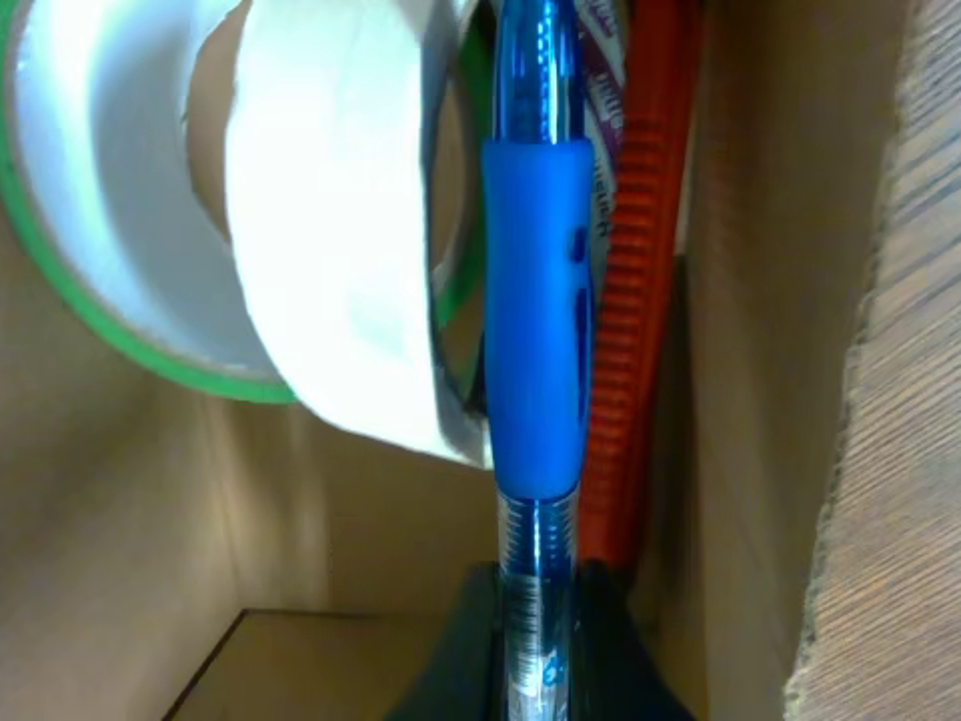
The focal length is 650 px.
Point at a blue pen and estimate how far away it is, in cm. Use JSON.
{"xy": [539, 159], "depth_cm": 6.7}
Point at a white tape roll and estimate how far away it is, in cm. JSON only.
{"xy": [345, 61], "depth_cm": 7.9}
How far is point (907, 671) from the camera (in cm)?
19.8
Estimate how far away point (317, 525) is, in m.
0.191
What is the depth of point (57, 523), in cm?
13.2
